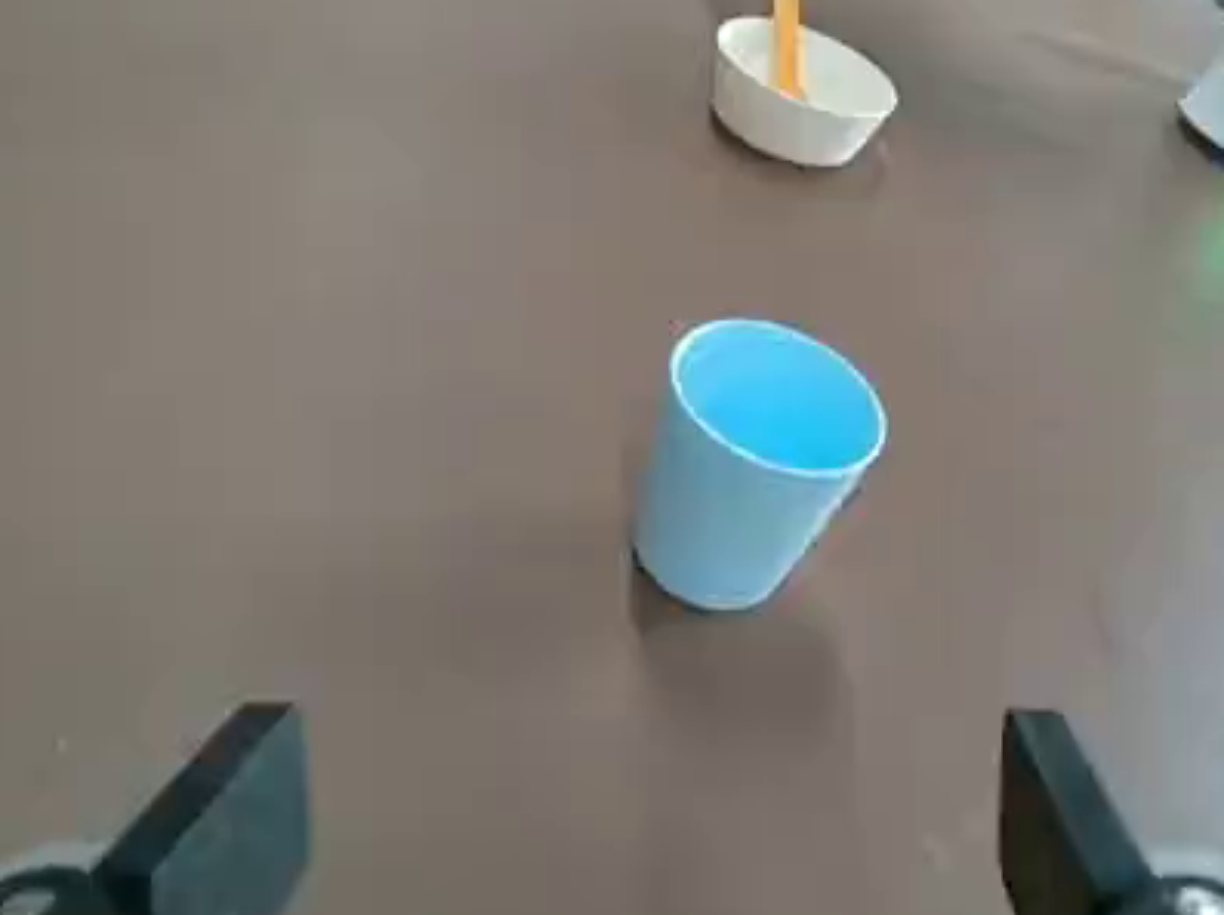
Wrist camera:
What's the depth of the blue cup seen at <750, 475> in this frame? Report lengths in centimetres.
37.2 cm
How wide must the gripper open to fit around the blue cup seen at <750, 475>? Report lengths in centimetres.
6.5 cm
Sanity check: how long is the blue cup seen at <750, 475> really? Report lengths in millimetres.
103 mm
